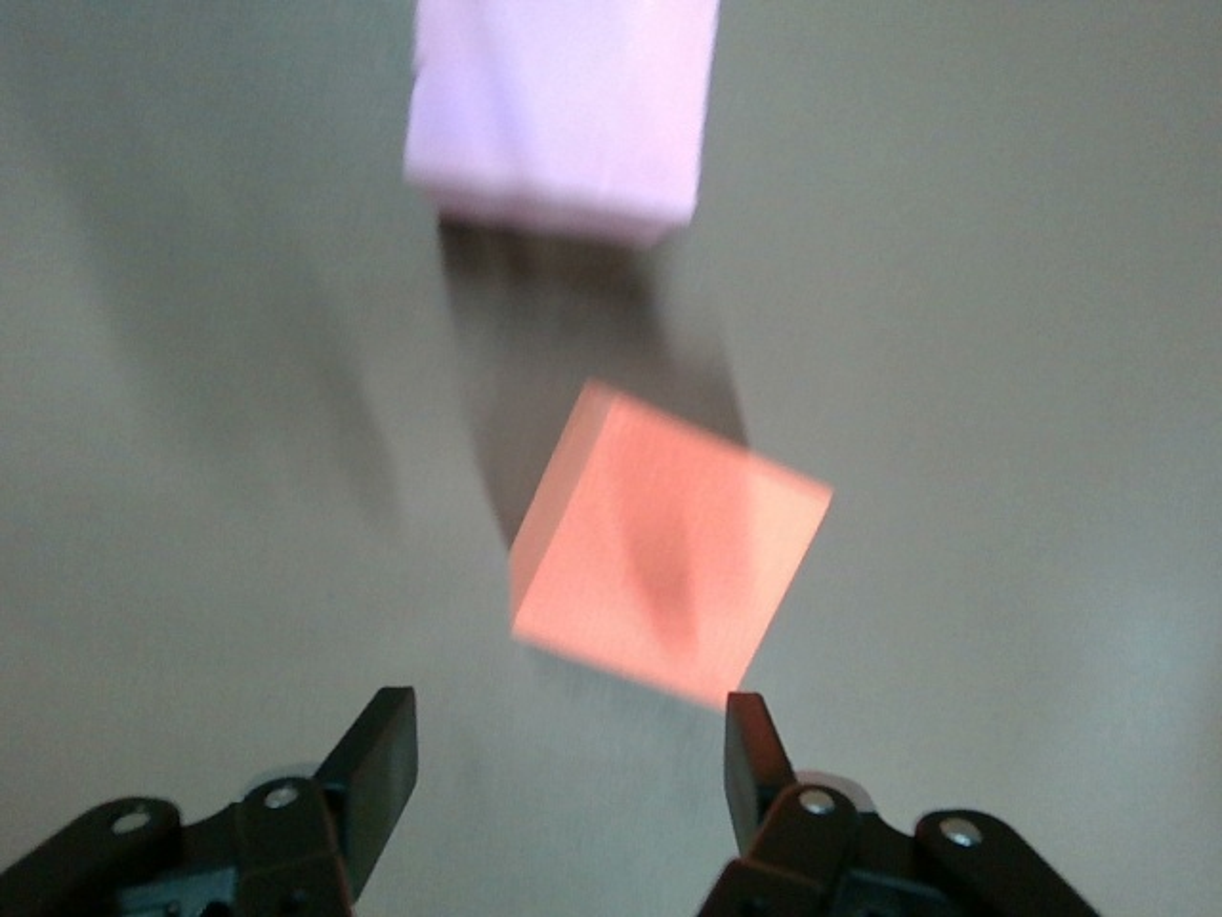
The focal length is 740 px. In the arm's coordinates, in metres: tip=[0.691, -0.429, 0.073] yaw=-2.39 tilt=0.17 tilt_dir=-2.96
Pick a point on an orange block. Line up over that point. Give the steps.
Orange block: at (663, 539)
Going straight down, the gripper lands at: (550, 615)
Offset right in the image ≈ 0.025 m
Offset up in the image ≈ 0.041 m
Image right, in the arm's axes = (cos(yaw), sin(yaw)) = (cos(-2.39), sin(-2.39)) = (-0.731, -0.683)
Image up, in the arm's axes = (-sin(yaw), cos(yaw)) = (0.683, -0.731)
Move = offset right · image right + offset up · image up = 0.025 · (-0.731, -0.683) + 0.041 · (0.683, -0.731) = (0.010, -0.047) m
New position = tip + move = (0.691, -0.429) + (0.010, -0.047) = (0.701, -0.476) m
Length of the move = √(0.010² + (-0.047)²) = 0.048 m
Lined up before moving (within 0.02 m)? 0.048 ≥ 0.02, so no
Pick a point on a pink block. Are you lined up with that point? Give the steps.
Pink block: at (558, 109)
Going straight down, the gripper lands at: (550, 615)
Offset right in the image ≈ 0.002 m
Offset up in the image ≈ 0.137 m
Image right, in the arm's axes = (cos(yaw), sin(yaw)) = (cos(-2.39), sin(-2.39)) = (-0.731, -0.683)
Image up, in the arm's axes = (-sin(yaw), cos(yaw)) = (0.683, -0.731)
Move = offset right · image right + offset up · image up = 0.002 · (-0.731, -0.683) + 0.137 · (0.683, -0.731) = (0.092, -0.102) m
New position = tip + move = (0.691, -0.429) + (0.092, -0.102) = (0.783, -0.531) m
Length of the move = √(0.092² + (-0.102)²) = 0.137 m
Lined up (within 0.02 m)? 0.137 ≥ 0.02, so no
